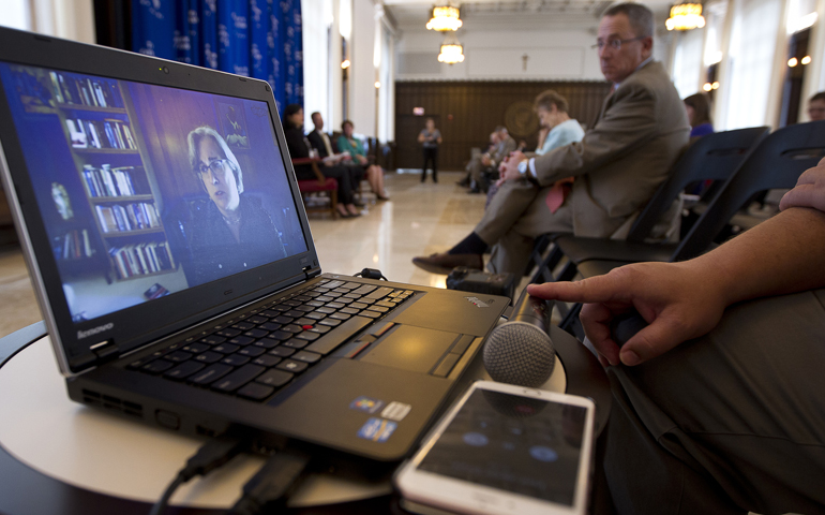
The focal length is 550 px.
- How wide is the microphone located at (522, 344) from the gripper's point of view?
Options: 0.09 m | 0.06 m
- 0.06 m
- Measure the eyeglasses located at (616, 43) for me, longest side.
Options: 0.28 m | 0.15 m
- 0.15 m
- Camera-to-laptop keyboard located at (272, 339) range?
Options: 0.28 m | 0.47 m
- 0.47 m
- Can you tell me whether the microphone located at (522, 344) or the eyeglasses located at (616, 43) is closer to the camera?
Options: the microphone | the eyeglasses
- the microphone
